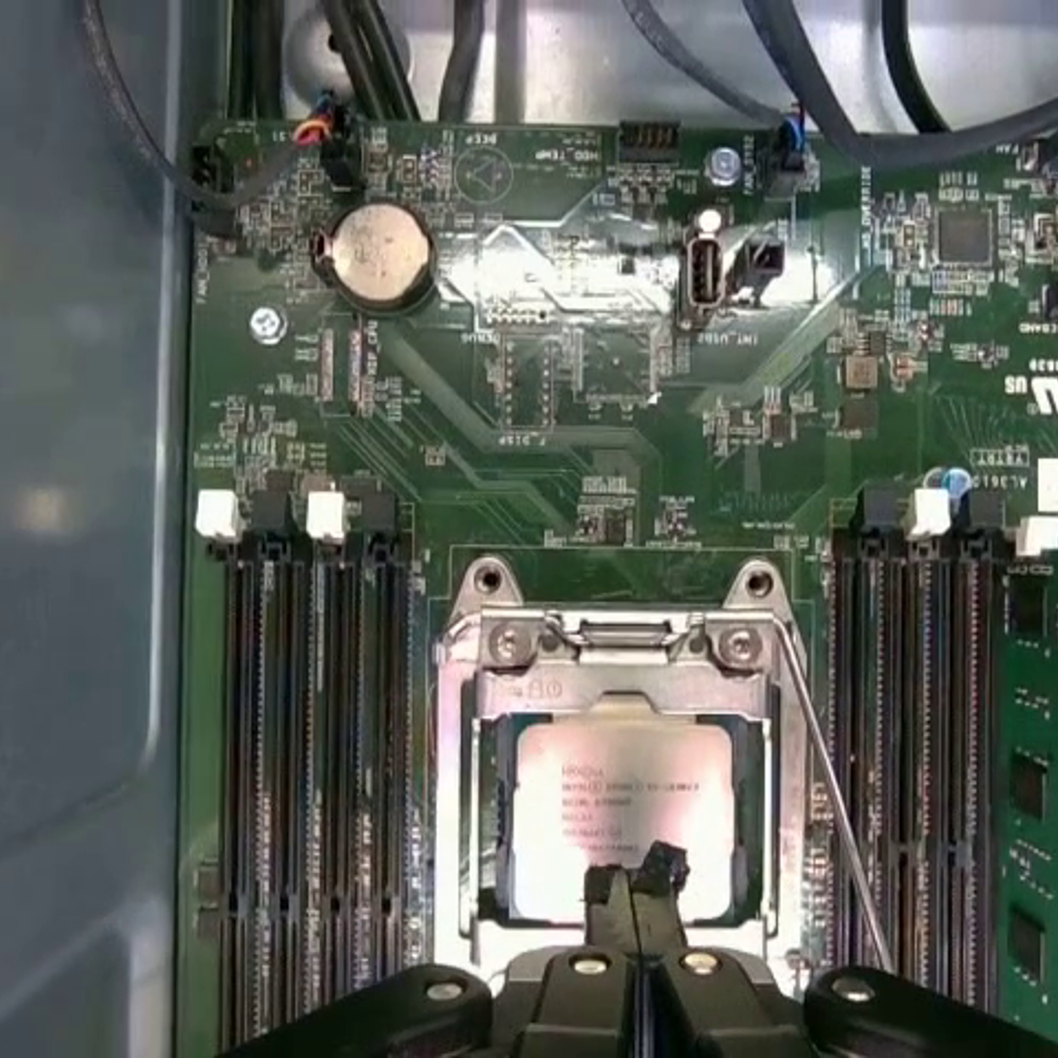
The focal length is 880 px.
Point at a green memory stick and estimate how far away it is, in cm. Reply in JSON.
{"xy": [1034, 794], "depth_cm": 16.4}
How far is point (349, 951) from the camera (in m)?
0.178
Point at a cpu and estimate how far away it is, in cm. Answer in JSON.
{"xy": [620, 807], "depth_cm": 17.4}
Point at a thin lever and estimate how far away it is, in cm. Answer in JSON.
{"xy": [840, 816], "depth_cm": 18.1}
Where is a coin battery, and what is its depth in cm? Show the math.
Pixel: (375, 254)
Edge pixels: (344, 212), (413, 306)
Span in pixels = sqrt((413 - 344)^2 + (306 - 212)^2) = 117 px
Actual span ≈ 2.3 cm
Depth = focal length * actual span / span in pixels = 880 * 2.3 / 117 = 17.3 cm
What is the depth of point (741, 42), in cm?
20.0
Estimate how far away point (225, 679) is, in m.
0.178
